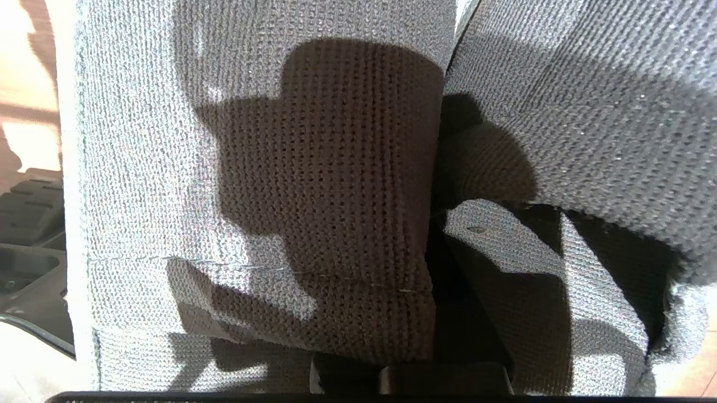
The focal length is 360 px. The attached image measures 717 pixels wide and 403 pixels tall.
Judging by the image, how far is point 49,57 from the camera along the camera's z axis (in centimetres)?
39.2

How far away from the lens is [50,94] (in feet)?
1.339
